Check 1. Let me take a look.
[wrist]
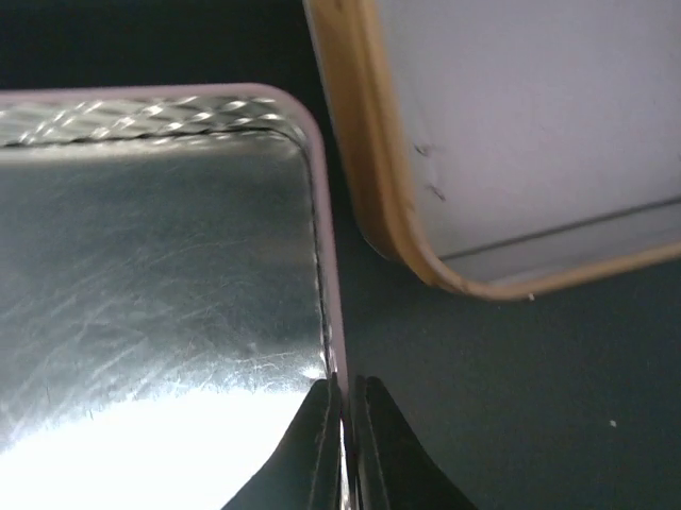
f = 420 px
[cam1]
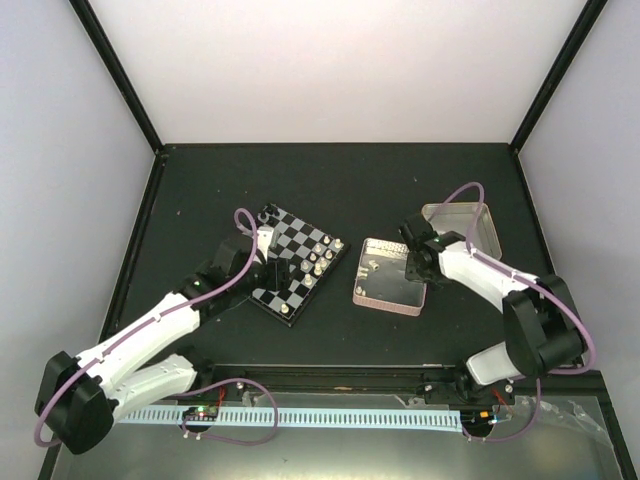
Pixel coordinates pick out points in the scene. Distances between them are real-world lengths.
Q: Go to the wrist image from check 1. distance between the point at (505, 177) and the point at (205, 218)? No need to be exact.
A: 4 inches
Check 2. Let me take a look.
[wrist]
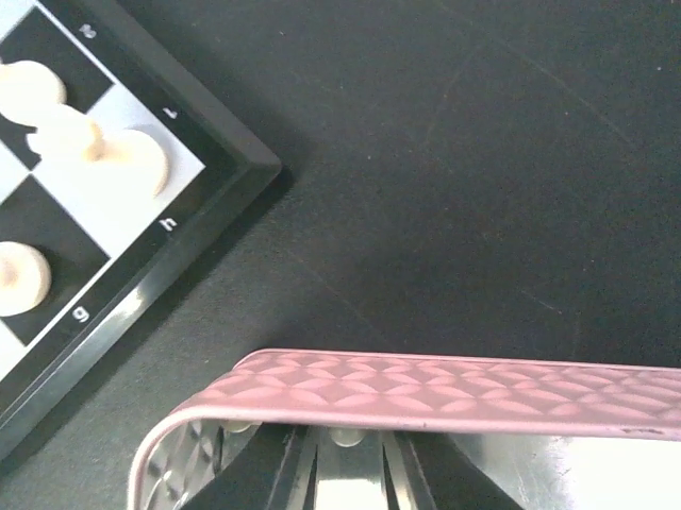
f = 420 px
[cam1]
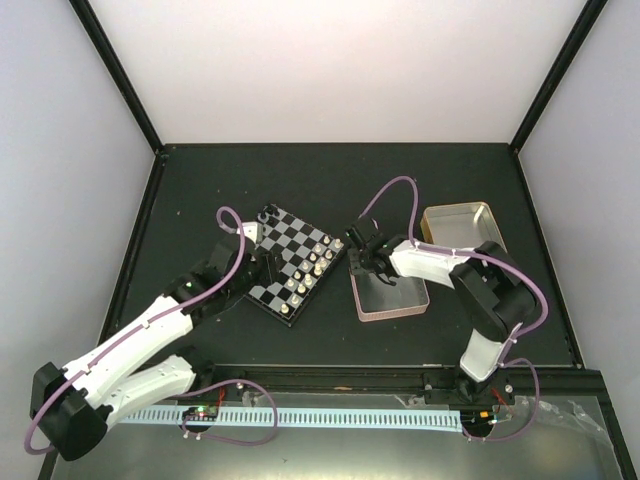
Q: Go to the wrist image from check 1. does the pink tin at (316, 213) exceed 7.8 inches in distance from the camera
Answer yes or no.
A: No
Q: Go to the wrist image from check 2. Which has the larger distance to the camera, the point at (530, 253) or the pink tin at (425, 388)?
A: The point at (530, 253)
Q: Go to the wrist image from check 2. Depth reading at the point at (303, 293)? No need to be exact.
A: 5 inches
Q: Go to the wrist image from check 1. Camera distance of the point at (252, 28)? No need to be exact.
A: 5 inches
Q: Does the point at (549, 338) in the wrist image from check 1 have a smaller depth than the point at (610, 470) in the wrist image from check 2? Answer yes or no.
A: No
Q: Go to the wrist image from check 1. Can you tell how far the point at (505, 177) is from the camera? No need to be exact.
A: 5 inches
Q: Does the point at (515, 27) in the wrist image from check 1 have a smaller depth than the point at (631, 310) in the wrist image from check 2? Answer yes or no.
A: No
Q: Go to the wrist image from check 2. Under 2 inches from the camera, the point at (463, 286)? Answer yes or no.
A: No
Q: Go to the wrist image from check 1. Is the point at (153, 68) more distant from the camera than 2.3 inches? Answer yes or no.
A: Yes
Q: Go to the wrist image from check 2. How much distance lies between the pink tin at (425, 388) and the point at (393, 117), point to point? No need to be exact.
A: 3 inches
